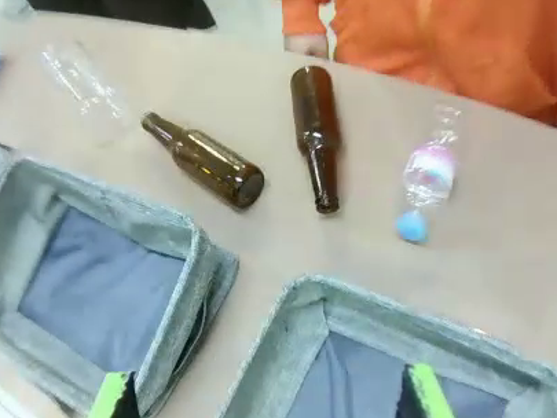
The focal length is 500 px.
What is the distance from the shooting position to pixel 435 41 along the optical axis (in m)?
0.584

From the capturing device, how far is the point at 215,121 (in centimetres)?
65.9

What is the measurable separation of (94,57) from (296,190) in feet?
1.472

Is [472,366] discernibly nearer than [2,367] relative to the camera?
Yes

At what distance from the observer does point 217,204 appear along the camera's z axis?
1.975 feet

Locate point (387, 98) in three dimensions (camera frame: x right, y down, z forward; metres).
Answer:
(0.142, -0.145, 0.628)

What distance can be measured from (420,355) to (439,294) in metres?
0.071

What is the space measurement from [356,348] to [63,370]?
1.108ft

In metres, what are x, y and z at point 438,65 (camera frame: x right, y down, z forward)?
(0.210, -0.190, 0.614)

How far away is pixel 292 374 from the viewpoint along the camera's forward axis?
486 millimetres

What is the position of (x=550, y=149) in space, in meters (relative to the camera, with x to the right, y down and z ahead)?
(0.341, -0.078, 0.555)

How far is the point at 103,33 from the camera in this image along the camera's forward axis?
80.0 centimetres

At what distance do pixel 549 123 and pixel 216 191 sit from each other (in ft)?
1.512

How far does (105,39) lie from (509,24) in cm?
63.7

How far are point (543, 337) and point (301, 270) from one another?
0.276 meters

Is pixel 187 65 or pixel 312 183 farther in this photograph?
pixel 187 65

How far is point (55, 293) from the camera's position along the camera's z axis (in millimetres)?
583

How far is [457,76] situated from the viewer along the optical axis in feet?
1.995

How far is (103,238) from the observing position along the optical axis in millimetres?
607

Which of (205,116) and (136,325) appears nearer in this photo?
(136,325)

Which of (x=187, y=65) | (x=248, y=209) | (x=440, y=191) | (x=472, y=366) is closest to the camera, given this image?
(x=472, y=366)

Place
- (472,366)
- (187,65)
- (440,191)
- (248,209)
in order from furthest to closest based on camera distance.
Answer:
(187,65)
(248,209)
(440,191)
(472,366)

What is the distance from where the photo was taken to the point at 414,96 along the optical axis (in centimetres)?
62.1
